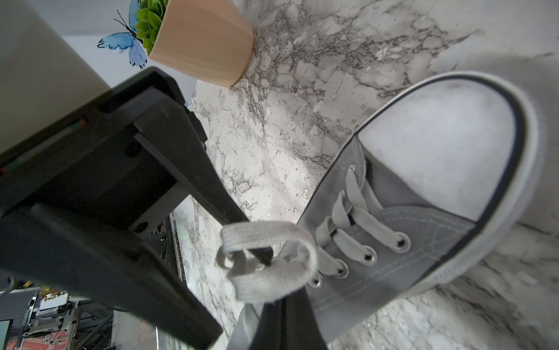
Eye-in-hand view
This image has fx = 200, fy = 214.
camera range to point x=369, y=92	6.4 inches
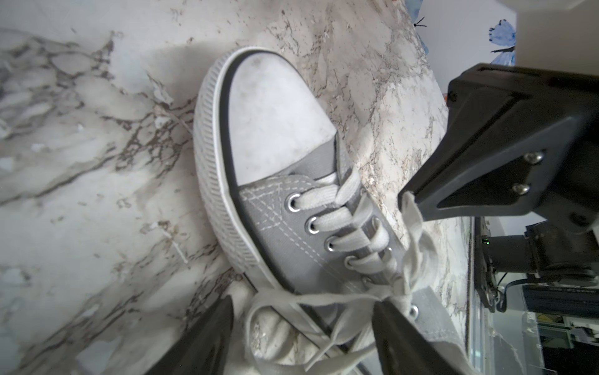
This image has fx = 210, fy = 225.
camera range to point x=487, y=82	4.8 inches
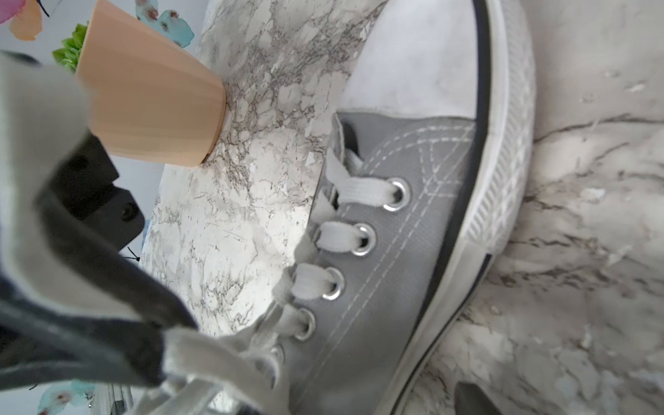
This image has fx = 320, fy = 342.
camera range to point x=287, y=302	4.1 inches
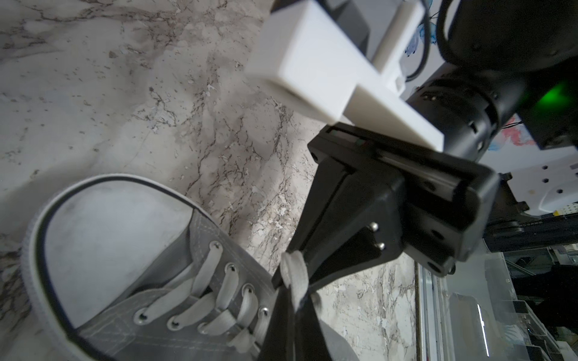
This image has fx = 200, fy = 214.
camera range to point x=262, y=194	8.4 inches
